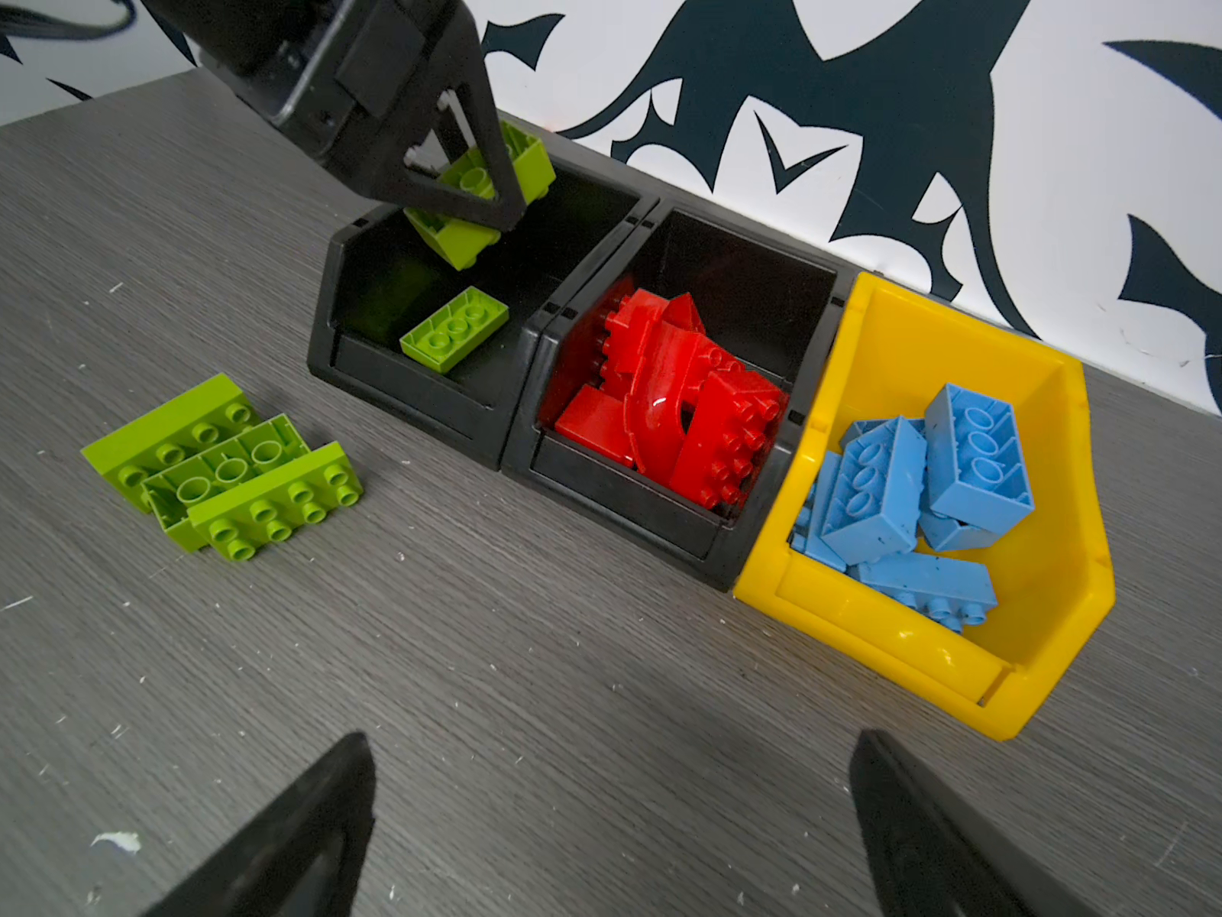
1. Sorting the image centre and the green brick @ 210,412 by x ascending, which comes first, the object or the centre?
the object
2. If every pixel's y were replaced by height minus y, which side would the lime green lego @ 281,501 land on, left or right?
left
